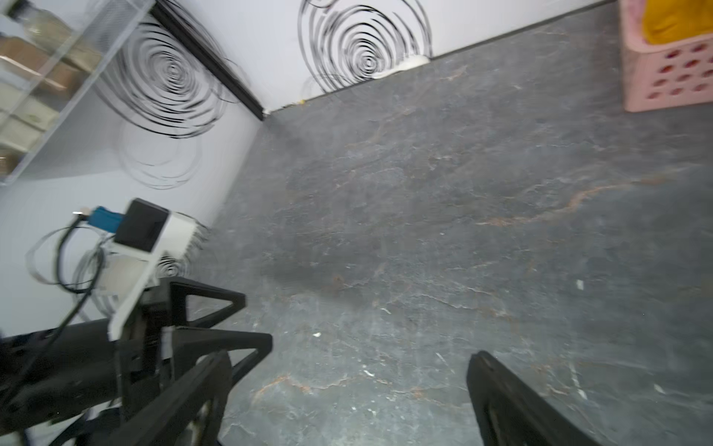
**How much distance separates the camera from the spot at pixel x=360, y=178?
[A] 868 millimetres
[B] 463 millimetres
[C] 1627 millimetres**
B

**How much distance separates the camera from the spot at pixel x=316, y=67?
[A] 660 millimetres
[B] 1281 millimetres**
A

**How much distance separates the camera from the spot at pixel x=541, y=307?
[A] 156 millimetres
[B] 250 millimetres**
B

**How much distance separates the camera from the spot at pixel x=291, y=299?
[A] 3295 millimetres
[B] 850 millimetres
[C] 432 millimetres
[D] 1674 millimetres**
C

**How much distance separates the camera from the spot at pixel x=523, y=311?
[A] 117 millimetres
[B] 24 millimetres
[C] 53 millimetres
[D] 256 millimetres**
D

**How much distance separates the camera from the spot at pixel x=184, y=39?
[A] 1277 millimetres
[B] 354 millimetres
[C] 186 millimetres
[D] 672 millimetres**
D

